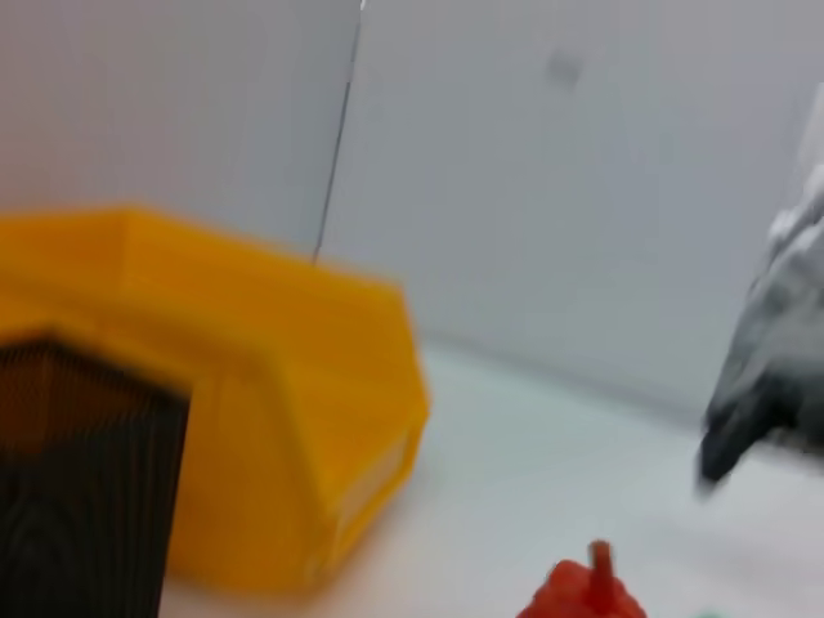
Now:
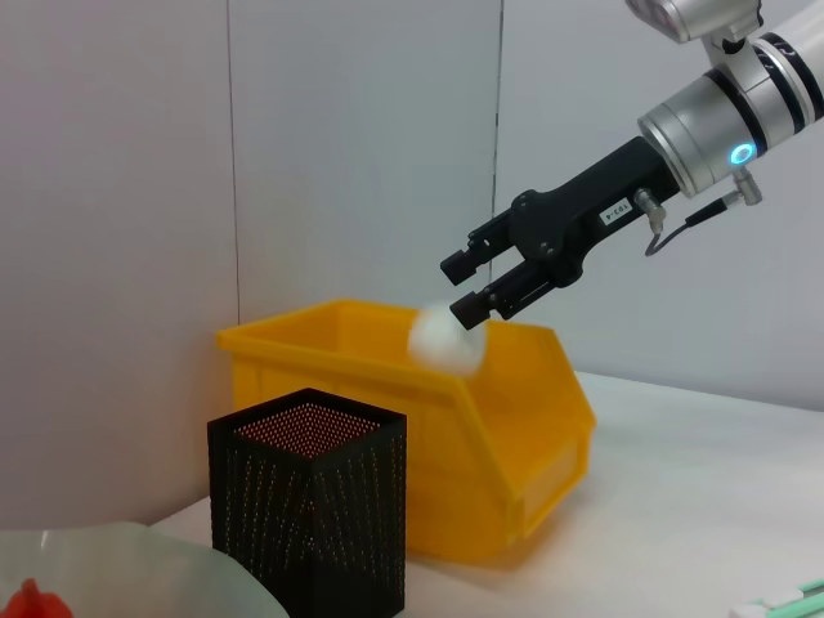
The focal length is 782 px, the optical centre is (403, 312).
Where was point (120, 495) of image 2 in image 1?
out of view
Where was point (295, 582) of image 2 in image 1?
out of view
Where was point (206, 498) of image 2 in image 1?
out of view
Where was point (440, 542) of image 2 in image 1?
[219, 554]
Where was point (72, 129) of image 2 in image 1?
out of view
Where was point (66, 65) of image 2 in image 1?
out of view
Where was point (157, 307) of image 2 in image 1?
out of view
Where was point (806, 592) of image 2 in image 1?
out of view
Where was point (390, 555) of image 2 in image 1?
[141, 584]
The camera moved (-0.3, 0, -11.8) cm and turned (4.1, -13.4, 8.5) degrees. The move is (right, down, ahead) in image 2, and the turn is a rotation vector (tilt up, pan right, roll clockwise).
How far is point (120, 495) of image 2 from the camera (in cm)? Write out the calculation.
Match in image 1: out of view, so can't triangulate
Depth ~ 50.1 cm
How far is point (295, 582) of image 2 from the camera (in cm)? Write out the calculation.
Match in image 1: out of view, so can't triangulate
Depth ~ 36.5 cm
